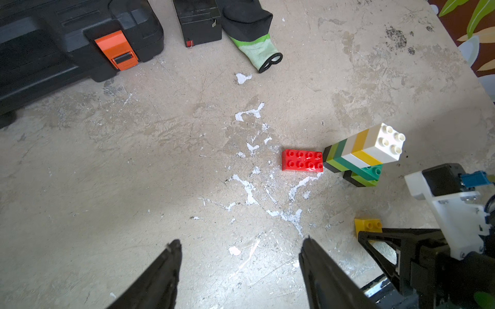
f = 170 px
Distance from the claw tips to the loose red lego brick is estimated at twenty-one centimetres.
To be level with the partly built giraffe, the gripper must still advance fourteen centimetres.
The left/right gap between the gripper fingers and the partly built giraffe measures fifteen centimetres to the right.
